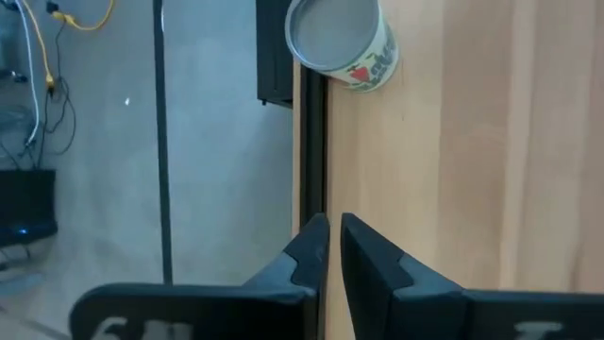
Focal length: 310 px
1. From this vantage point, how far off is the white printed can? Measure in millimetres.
It's roughly 225 mm from the lens.
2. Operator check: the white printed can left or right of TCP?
The white printed can? right.
